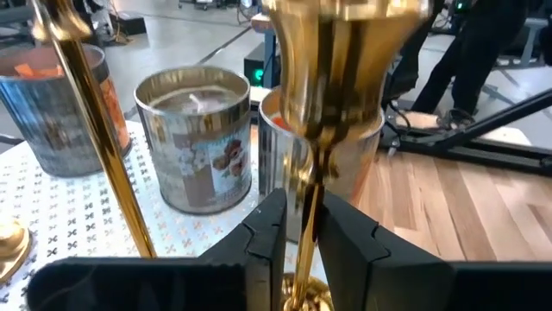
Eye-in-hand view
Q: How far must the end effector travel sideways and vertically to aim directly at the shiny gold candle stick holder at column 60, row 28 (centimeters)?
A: 6.2 to the left, then 6.2 up
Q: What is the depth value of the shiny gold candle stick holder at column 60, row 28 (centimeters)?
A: 6.6
